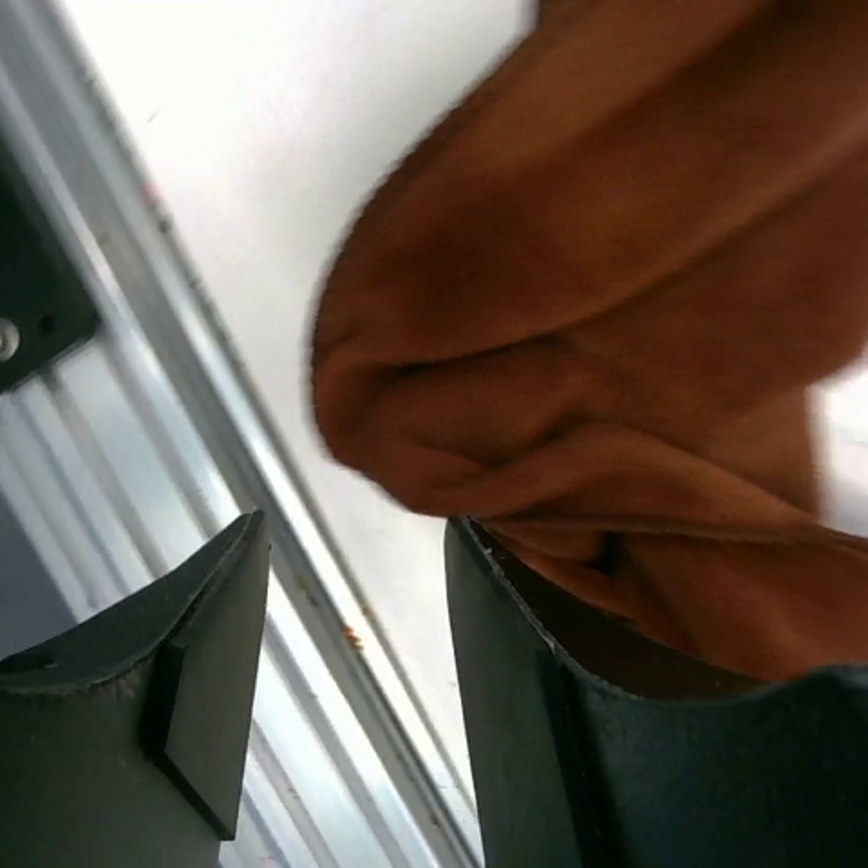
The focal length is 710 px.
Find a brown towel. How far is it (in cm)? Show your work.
Position in the image: (594, 297)
Edge pixels: (315, 339), (867, 339)
Apparent size = 867 − 315 = 552 px
Physical size ≈ 13.1 cm
Depth = focal length × physical size ÷ apparent size = 710 × 13.1 ÷ 552 = 16.8 cm
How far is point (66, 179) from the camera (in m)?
0.24
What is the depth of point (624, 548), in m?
0.18
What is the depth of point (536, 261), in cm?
17.7
